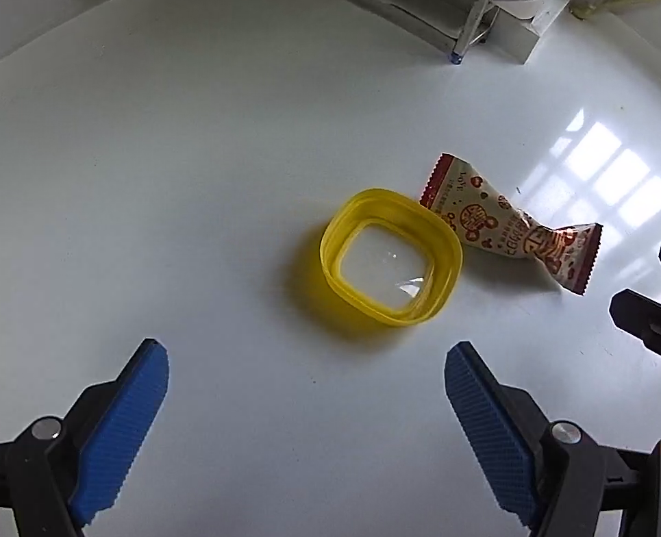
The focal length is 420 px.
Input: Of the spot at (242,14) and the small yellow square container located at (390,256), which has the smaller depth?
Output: the small yellow square container located at (390,256)
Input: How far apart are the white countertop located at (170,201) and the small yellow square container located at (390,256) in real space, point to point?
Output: approximately 0.130 meters
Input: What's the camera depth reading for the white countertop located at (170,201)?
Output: approximately 0.226 meters
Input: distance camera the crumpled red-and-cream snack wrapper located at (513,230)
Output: approximately 0.228 meters
